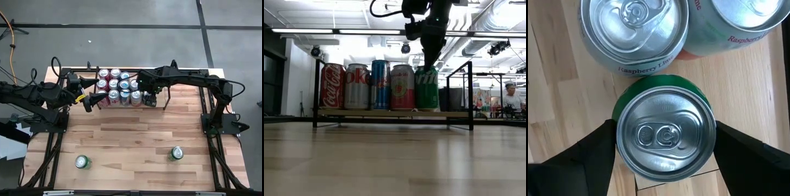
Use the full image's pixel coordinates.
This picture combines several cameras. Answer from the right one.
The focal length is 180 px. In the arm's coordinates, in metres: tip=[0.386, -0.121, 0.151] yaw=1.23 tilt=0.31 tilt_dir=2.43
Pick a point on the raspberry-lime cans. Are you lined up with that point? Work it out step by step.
Raspberry-lime cans: at (631, 30)
Going straight down, the gripper lands at: (668, 127)
Gap right in the image ~ -0.022 m
Gap up in the image ~ 0.053 m
Image right, in the arm's axes = (cos(yaw), sin(yaw)) = (cos(1.23), sin(1.23)) = (0.334, 0.942)
Image up, in the arm's axes = (-sin(yaw), cos(yaw)) = (-0.942, 0.334)
Move = gap right * image right + gap up * image up = -0.022 * (0.334, 0.942) + 0.053 * (-0.942, 0.334) = (-0.057, -0.003) m
New position = tip + move = (0.386, -0.121) + (-0.057, -0.003) = (0.329, -0.124) m
Length of the move = sqrt((-0.057)**2 + (-0.003)**2) = 0.057 m
Lined up (within 0.02 m)? 0.057 >= 0.02, so no
